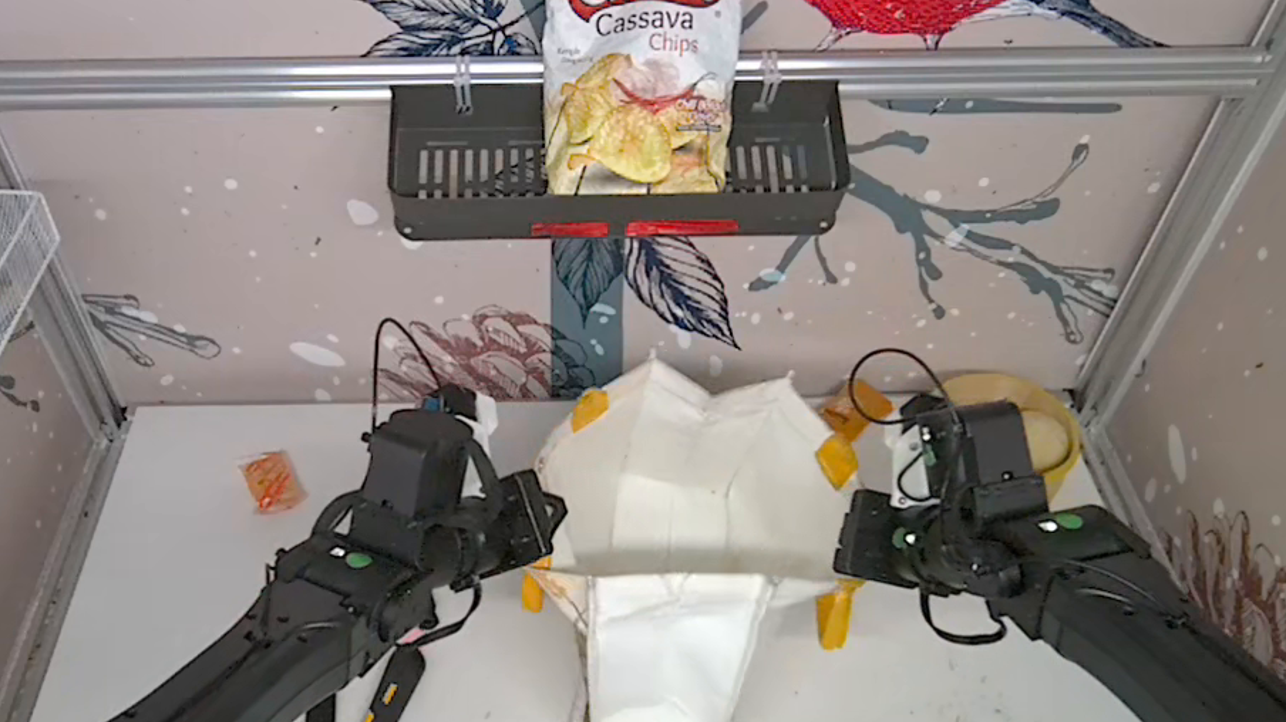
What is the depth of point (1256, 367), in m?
0.994
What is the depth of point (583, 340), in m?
1.229
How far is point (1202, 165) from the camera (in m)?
1.022
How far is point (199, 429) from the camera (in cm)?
123.1
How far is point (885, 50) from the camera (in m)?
0.969
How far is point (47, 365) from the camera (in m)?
1.178
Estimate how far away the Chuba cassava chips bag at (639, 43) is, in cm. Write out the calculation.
Opposite edges: (542, 43), (736, 43)
Real span ≈ 16.4 cm
Span in the image = 736 − 542 = 194 px
Focal length ≈ 1030 px
Distance from the camera = focal length × real span ÷ span in the image = 1030 × 16.4 ÷ 194 = 87.1 cm
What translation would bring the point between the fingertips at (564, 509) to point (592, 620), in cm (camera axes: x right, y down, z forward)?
2.0, 8.2, -7.3
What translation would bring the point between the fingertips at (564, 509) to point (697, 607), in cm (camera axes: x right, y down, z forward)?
10.2, 7.4, -6.0
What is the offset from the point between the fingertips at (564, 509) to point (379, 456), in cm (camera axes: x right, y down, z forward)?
-12.0, -3.7, -20.0
